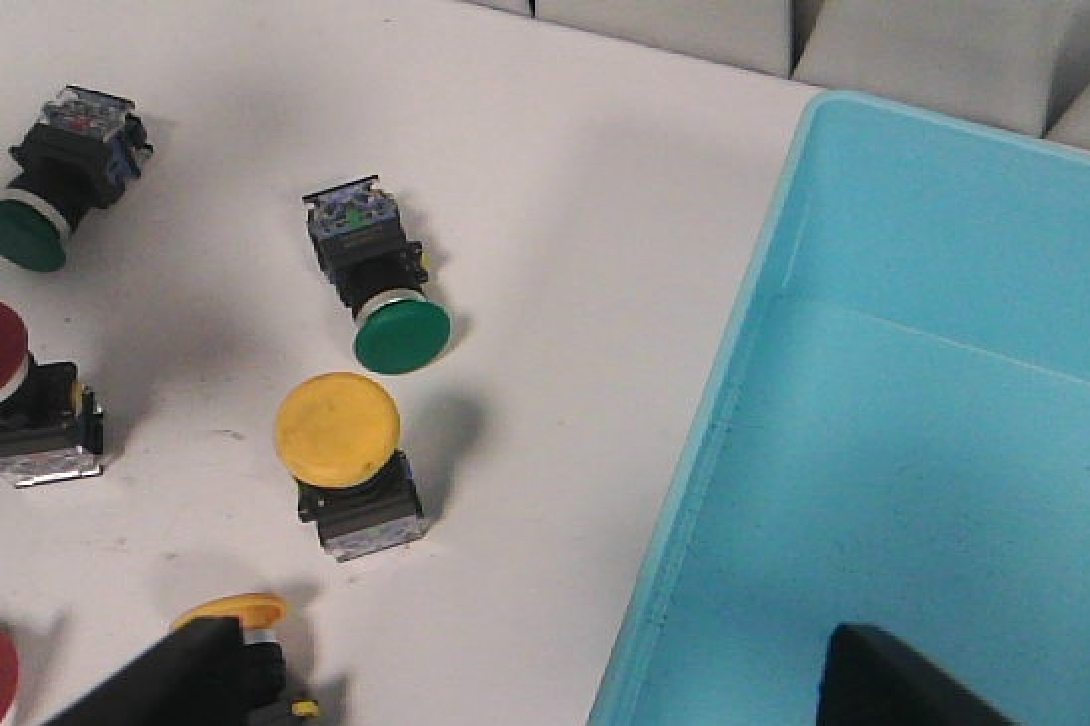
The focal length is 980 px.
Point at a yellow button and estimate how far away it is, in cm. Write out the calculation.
Location: (339, 418)
Edge pixels: (277, 430), (398, 430)
Size in the image = 398 − 277 = 121 px
True size ≈ 3.7 cm
Depth = focal length × true size / size in the image = 980 × 3.7 / 121 = 30.0 cm
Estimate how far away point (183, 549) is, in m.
0.367
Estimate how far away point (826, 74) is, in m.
0.460
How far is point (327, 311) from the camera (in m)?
0.413
